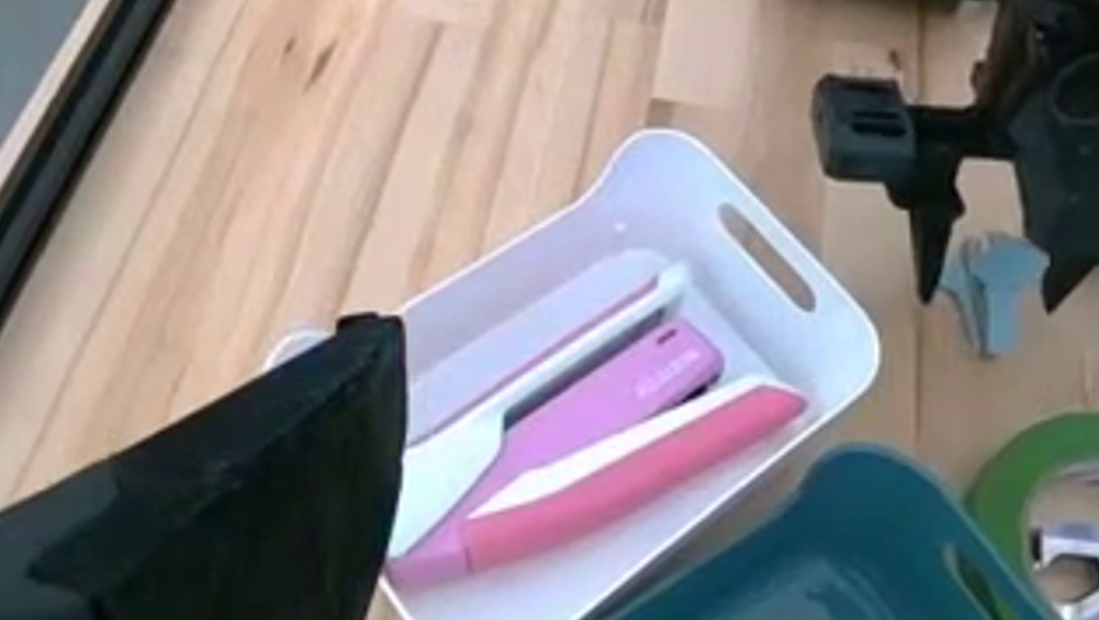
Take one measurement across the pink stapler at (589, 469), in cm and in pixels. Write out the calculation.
True span ≈ 5.6 cm
Edges: (553, 386), (612, 521)
Span in pixels = √((612 - 553)² + (521 - 386)²) = 147 px
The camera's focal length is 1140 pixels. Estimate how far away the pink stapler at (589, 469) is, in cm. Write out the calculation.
Distance from the camera = focal length × true span / span in pixels = 1140 × 5.6 / 147 = 43.4 cm
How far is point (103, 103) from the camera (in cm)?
53.0
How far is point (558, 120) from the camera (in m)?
0.568
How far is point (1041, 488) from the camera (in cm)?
47.2
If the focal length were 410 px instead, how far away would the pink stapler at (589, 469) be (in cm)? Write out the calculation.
Distance from the camera = focal length × true span / span in pixels = 410 × 5.6 / 147 = 15.6 cm
